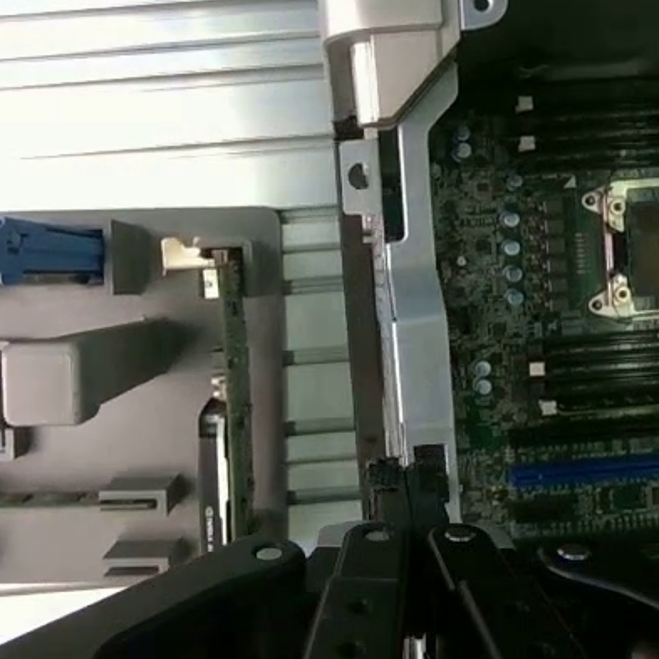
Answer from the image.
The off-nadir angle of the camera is 6°.
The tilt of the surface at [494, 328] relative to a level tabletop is 1°.
